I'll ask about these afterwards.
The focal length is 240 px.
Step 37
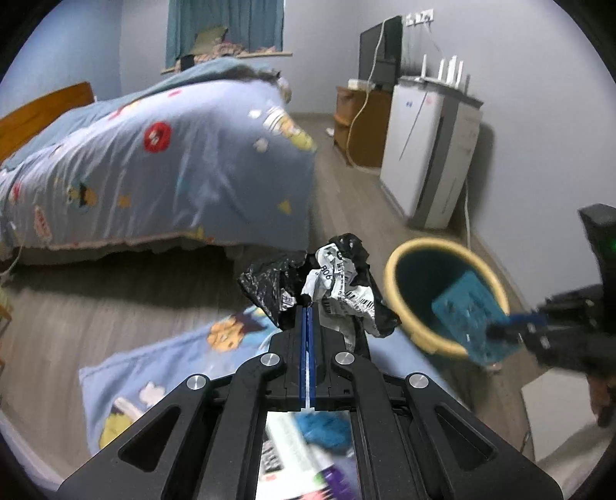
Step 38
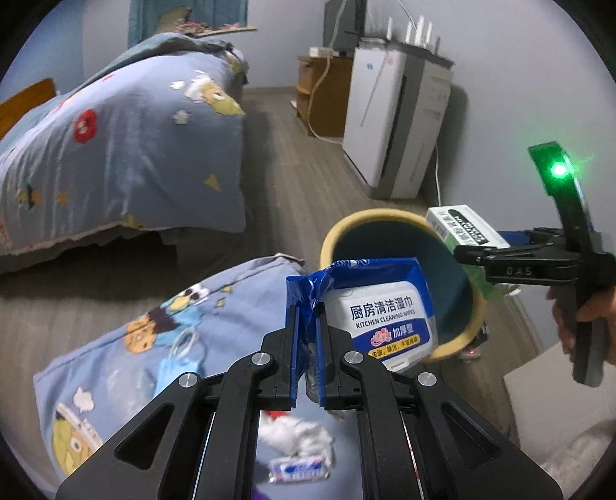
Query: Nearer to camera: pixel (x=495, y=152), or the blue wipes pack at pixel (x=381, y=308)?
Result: blue wipes pack at pixel (x=381, y=308)
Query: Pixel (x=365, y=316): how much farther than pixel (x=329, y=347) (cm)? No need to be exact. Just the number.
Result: 6
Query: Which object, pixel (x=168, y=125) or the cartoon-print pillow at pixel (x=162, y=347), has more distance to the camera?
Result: pixel (x=168, y=125)
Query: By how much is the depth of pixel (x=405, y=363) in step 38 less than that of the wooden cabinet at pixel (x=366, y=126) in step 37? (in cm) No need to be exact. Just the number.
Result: 108
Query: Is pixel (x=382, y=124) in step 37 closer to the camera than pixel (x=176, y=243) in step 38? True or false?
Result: False.
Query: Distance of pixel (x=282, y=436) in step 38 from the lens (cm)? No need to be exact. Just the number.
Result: 17
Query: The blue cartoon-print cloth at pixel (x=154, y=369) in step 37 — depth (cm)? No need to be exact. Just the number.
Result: 26
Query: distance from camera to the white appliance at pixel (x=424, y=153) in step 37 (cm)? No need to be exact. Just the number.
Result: 73
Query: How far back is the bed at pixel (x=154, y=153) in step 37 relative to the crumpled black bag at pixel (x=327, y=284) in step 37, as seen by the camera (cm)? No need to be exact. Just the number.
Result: 27
